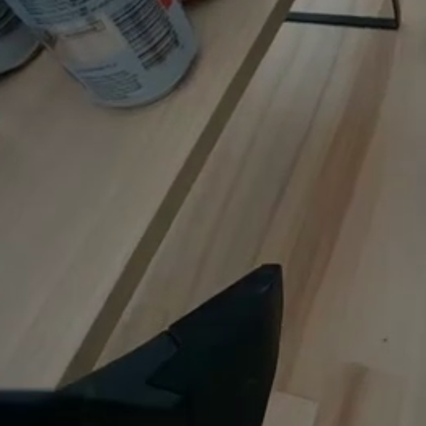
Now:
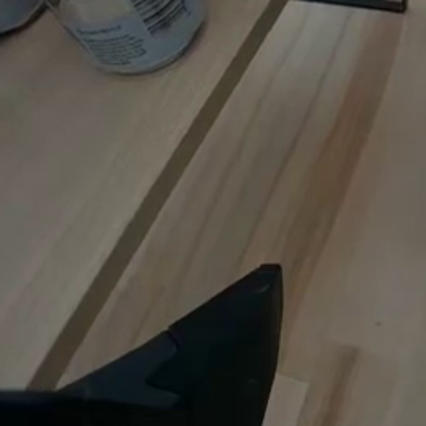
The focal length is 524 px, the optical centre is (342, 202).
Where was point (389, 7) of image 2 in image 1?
[383, 24]
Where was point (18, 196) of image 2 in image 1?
[22, 232]
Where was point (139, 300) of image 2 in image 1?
[147, 327]
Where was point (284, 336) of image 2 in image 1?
[292, 357]
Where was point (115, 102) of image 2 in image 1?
[114, 136]
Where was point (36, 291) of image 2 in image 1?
[42, 326]
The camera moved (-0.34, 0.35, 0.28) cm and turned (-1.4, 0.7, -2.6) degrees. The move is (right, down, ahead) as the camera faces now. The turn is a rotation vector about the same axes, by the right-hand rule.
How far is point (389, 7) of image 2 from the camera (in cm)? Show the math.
In image 1: (383, 24)
Lens distortion: small
Corrected for the turn = (383, 24) rotated by (1.4, -0.7, 2.6) degrees = (385, 12)
Disparity in y = 12 - 7 = 5 px, too small to triangulate
Estimated depth ≈ 43.9 cm
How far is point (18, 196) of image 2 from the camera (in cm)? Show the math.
In image 1: (22, 232)
Lens distortion: small
Corrected for the turn = (22, 232) rotated by (1.4, -0.7, 2.6) degrees = (13, 205)
Disparity in y = 205 - 196 = 9 px, too small to triangulate
Estimated depth ≈ 19.6 cm
